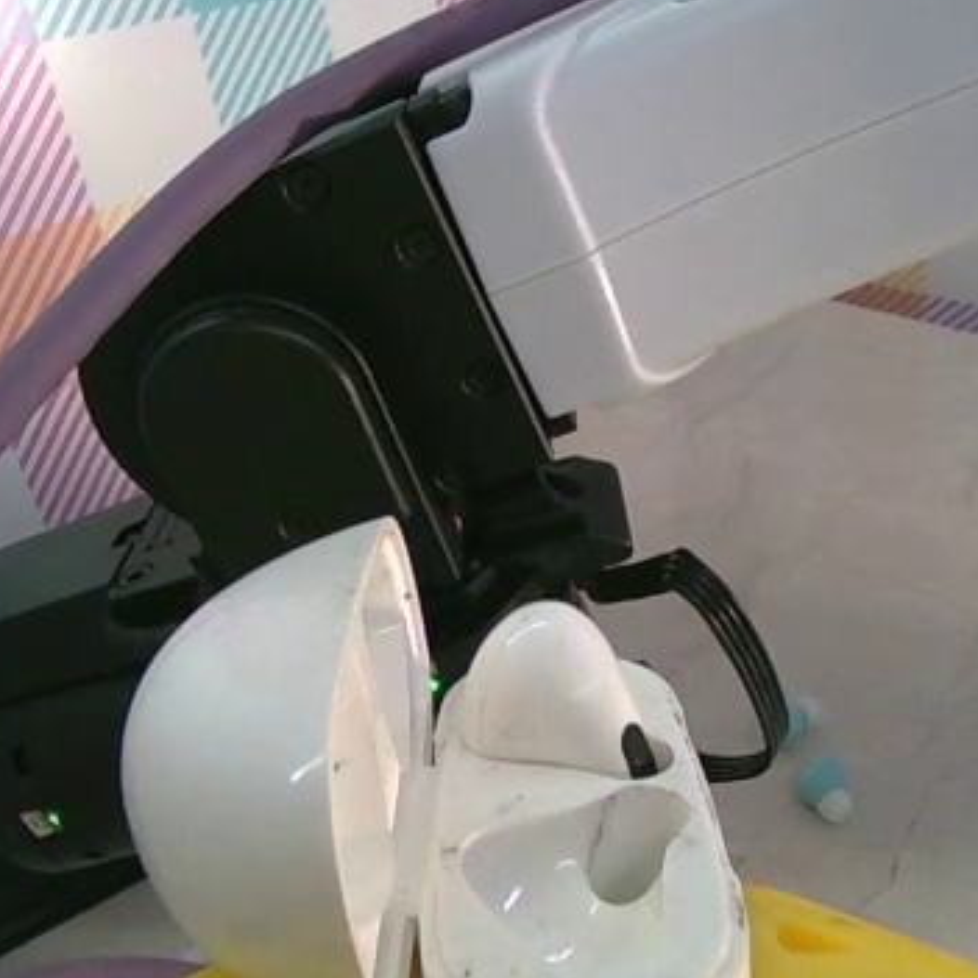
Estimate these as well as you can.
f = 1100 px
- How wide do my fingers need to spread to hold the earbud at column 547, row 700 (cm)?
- Approximately 1.3 cm.
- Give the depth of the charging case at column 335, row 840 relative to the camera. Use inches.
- It's about 2.3 in away.
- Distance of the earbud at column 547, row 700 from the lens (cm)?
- Roughly 8.3 cm.
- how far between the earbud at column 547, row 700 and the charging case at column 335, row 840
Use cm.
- approx 2.7 cm
